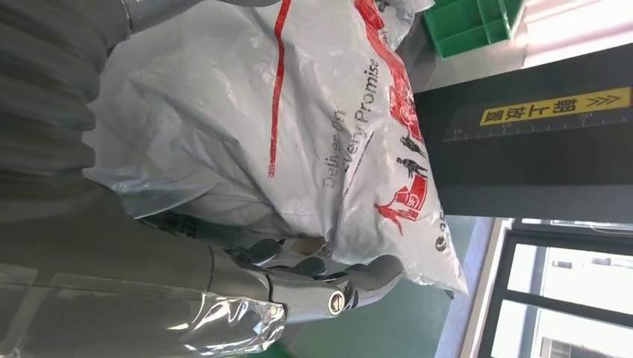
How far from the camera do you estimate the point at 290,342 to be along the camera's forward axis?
296mm
